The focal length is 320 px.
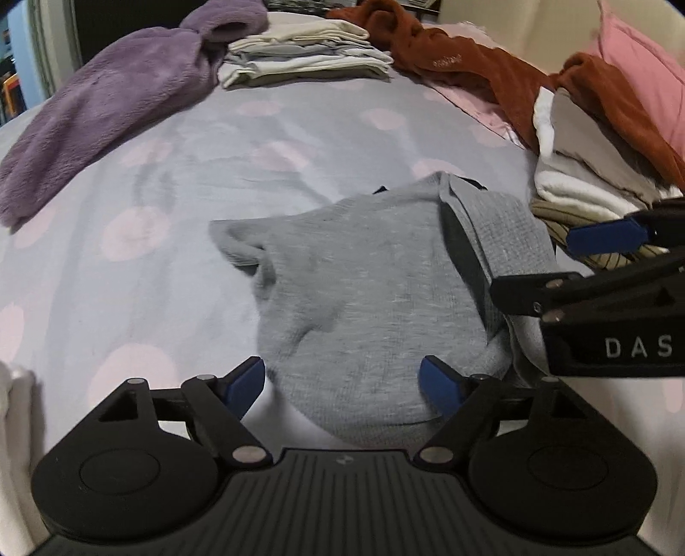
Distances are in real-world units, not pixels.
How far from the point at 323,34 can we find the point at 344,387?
578mm

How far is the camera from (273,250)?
19.2 centimetres

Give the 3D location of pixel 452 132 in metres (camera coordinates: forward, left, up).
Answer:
(0.419, -0.158, 0.230)

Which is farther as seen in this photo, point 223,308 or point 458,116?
point 458,116

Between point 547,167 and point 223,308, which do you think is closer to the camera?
point 223,308

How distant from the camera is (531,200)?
325mm

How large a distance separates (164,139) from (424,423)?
0.43 metres

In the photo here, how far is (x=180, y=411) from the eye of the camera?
0.08 metres

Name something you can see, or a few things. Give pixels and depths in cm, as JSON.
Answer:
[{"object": "bed", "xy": [257, 141], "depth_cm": 34.5}]

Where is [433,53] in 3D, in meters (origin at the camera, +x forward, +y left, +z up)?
(0.456, -0.159, 0.428)

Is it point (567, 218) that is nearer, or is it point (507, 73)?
point (567, 218)

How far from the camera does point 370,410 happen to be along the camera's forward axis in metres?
0.17

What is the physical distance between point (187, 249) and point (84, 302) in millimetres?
104

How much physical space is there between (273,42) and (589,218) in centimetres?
53.4

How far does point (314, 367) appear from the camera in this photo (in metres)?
0.17

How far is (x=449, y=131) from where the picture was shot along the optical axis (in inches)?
16.53

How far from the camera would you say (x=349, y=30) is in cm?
45.5

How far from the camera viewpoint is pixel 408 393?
16.4 cm
